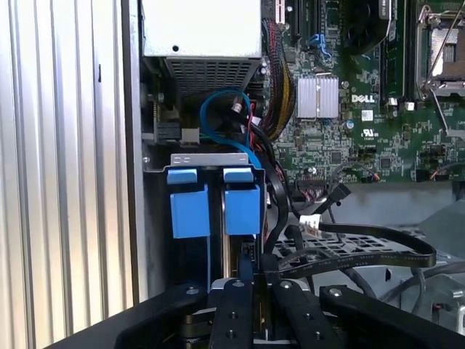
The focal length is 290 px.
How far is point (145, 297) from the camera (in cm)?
15.4
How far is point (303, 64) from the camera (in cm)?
30.0
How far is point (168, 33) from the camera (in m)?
0.148
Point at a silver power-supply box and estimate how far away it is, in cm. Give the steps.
Location: (207, 40)
Endpoints: (143, 47), (261, 47)
Span in pixels = 261 - 143 = 118 px
Actual span: about 6.2 cm
Distance = focal length * actual span / span in pixels = 290 * 6.2 / 118 = 15.2 cm
